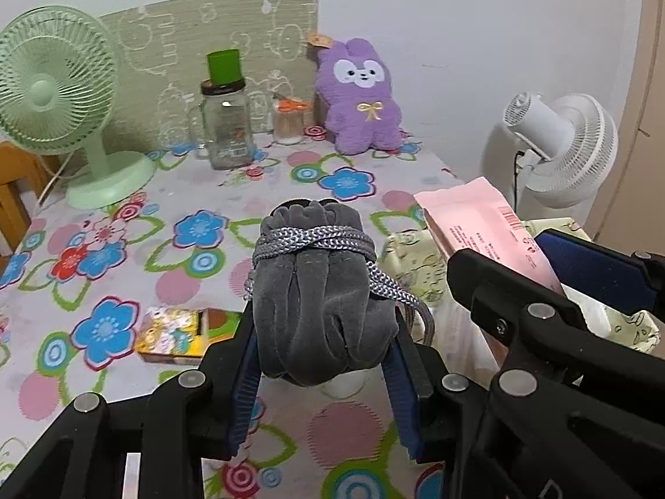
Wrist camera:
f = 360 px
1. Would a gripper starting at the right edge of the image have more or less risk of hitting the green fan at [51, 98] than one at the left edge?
less
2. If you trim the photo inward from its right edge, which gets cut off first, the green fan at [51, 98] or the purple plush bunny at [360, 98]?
the purple plush bunny
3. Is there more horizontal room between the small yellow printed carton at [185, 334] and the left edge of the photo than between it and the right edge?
no
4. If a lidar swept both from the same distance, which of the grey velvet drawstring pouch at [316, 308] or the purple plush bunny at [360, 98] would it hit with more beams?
the purple plush bunny
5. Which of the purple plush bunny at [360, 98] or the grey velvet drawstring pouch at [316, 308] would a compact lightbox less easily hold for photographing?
the purple plush bunny
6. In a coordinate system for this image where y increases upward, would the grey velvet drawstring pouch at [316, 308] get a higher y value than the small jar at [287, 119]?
no
